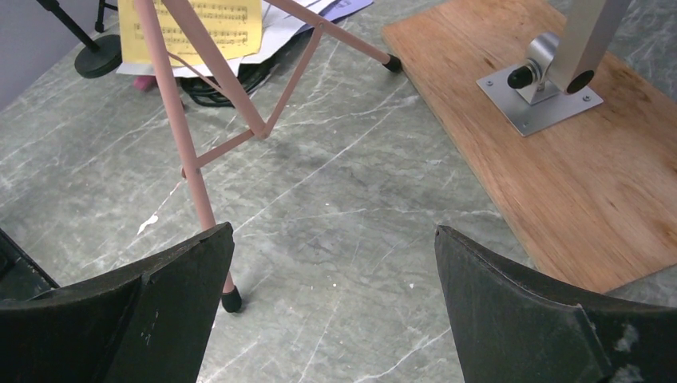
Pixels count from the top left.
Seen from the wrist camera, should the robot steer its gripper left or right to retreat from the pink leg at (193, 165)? right
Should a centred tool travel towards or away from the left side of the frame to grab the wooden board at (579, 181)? away from
